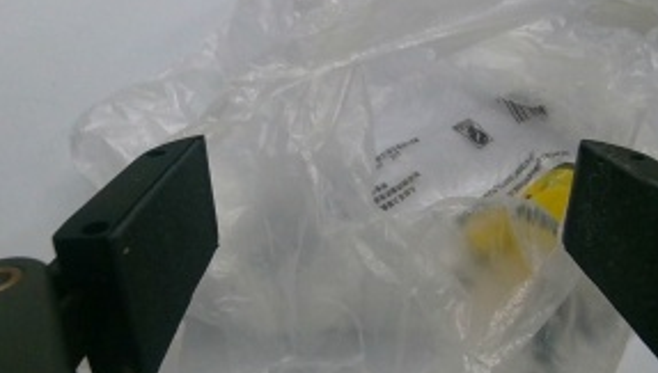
Can you tell if the point at (400,351) is more than 10 in away from the camera?
No.
Find the depth of the point at (63,99). Report lengths in inches.
10.9 in.
Looking at this photo, is the point at (69,259) farther from the camera than the point at (212,220)?
No.
